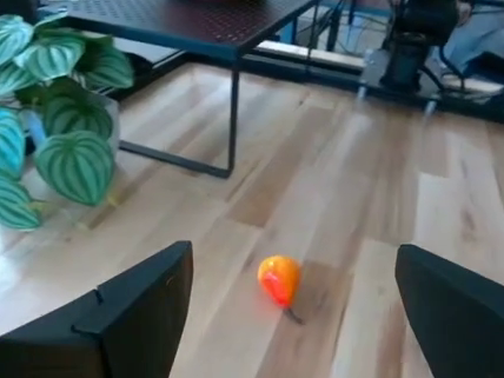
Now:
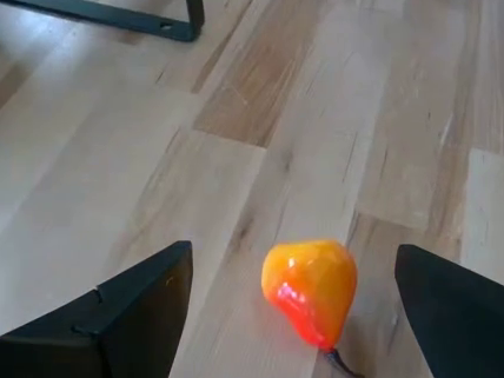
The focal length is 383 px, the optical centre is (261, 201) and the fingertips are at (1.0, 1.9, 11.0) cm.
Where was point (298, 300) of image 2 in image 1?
[274, 279]
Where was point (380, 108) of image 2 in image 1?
[320, 217]
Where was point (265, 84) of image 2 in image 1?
[264, 200]
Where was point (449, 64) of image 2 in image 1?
[358, 200]
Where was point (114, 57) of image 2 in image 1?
[185, 182]
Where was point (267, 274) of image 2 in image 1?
[260, 271]
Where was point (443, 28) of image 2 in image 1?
[357, 184]
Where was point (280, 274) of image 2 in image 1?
[266, 269]
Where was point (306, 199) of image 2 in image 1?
[281, 251]
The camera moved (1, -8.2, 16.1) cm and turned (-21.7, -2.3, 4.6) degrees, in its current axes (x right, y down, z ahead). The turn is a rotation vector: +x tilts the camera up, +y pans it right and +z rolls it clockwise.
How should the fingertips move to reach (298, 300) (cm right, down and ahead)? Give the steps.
Same point in image 1: (274, 279)
Lens distortion: small
Without the rotation = (274, 279) rotated by (21.7, 2.3, -4.6) degrees = (290, 130)
Parallax in y = 130 - 300 = -170 px
Pixels from centre = 130 - 201 = -71 px
Depth = (focal length * move down - pixels from centre * move ahead) / parallax = (383 * (-8.2) - (-71) * 16.1) / (-170) = (-3140.6 - (-1143.1)) / (-170) = -1997.5 / (-170) = 11.8 cm
Right of the camera = (x - centre x) * depth / focal length = (298 - 261) * 11.8 / 383 = 1.1 cm
Down from the camera = (y - centre y) * depth / focal length = (300 - 201) * 11.8 / 383 = 3.1 cm
Offset = (right, down, depth) - fingertips = (1.1, 3.1, 11.8) - (1.0, 1.9, 11.0) = (0.1, 1.2, 0.8) cm
Between the fingers? maybe
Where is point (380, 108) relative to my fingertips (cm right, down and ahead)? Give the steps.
Same point in image 1: (320, 217)
Lens distortion: small
Without the rotation = (320, 217) rotated by (21.7, 2.3, -4.6) degrees = (335, 61)
Parallax in y = 61 - 108 = -47 px
Pixels from centre = 61 - 201 = -140 px
Depth = (focal length * move down - pixels from centre * move ahead) / parallax = (383 * (-8.2) - (-140) * 16.1) / (-47) = (-3140.6 - (-2254)) / (-47) = -886.6 / (-47) = 18.9 cm
Right of the camera = (x - centre x) * depth / focal length = (380 - 261) * 18.9 / 383 = 5.9 cm
Down from the camera = (y - centre y) * depth / focal length = (108 - 201) * 18.9 / 383 = -4.6 cm
Offset = (right, down, depth) - fingertips = (5.9, -4.6, 18.9) - (1.0, 1.9, 11.0) = (4.9, -6.5, 7.9) cm
Between the fingers? no
